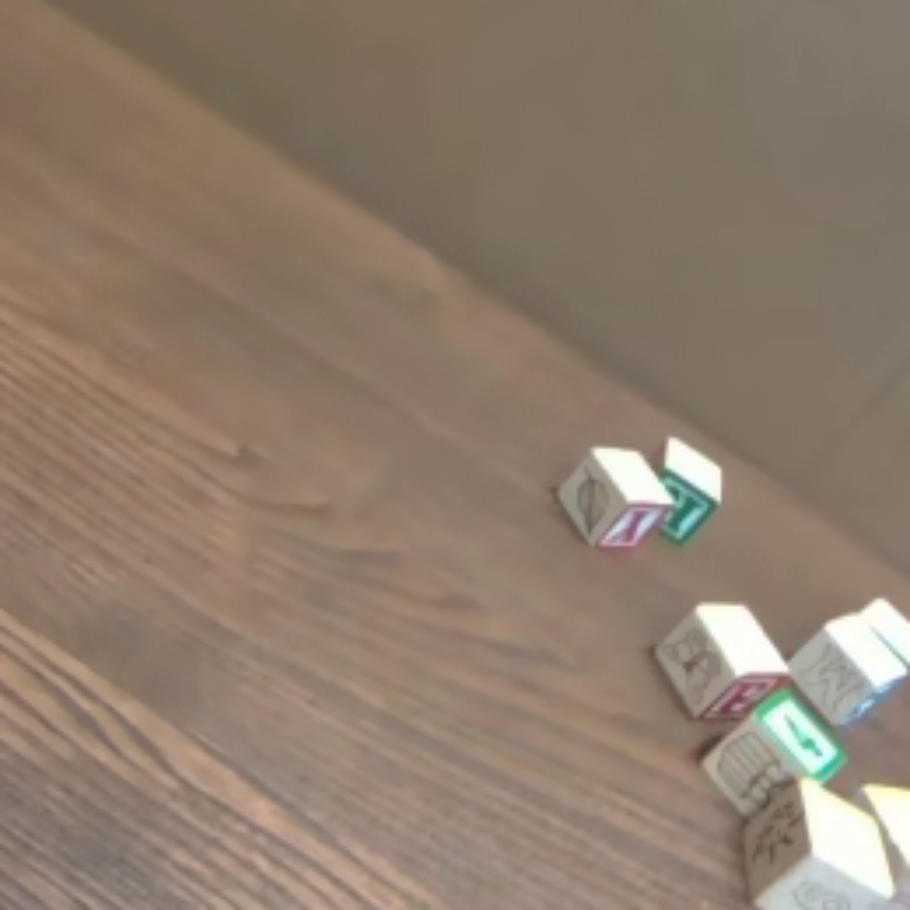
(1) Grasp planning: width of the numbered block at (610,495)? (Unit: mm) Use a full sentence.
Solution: The span of the numbered block at (610,495) from edge to edge is 39 millimetres.
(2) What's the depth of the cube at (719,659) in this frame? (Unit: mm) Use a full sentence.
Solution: The distance from the camera to the cube at (719,659) is 412 millimetres.
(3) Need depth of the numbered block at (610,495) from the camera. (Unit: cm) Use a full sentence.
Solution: From the lens, the numbered block at (610,495) is about 47.1 centimetres away.
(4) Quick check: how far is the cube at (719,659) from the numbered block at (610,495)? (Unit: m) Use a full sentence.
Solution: The cube at (719,659) and the numbered block at (610,495) sit about 0.082 metres from each other.
